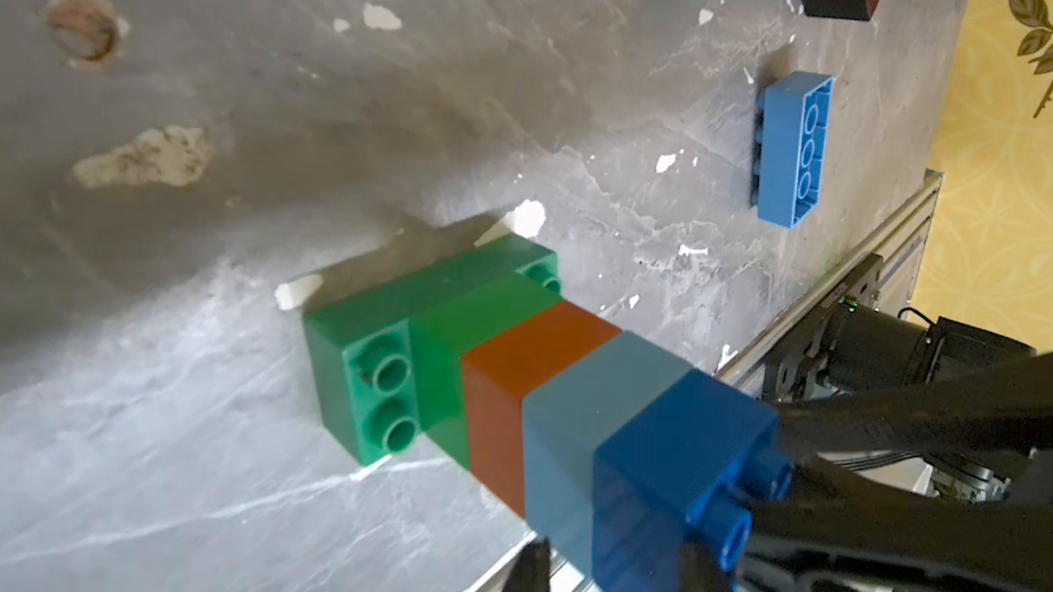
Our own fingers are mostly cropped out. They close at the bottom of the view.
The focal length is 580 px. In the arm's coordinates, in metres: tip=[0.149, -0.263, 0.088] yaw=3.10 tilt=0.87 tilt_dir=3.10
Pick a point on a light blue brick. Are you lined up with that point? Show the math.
Light blue brick: at (587, 402)
Going straight down, the gripper lands at: (386, 393)
Offset right in the picture ≈ 0.017 m
Offset up in the picture ≈ 0.013 m
Picture right, in the arm's axes = (cos(yaw), sin(yaw)) = (cos(3.10), sin(3.10)) = (-0.999, 0.042)
Picture up, in the arm's axes = (-sin(yaw), cos(yaw)) = (-0.042, -0.999)
Move = offset right × picture right + offset up × picture up = 0.017 × (-0.999, 0.042) + 0.013 × (-0.042, -0.999) = (-0.018, -0.012) m
Goal = tip + move = (0.149, -0.263) + (-0.018, -0.012) = (0.131, -0.275) m
Distance to move = √((-0.018)² + (-0.012)²) = 0.022 m
Lined up (within 0.02 m)? 0.022 ≥ 0.02, so no
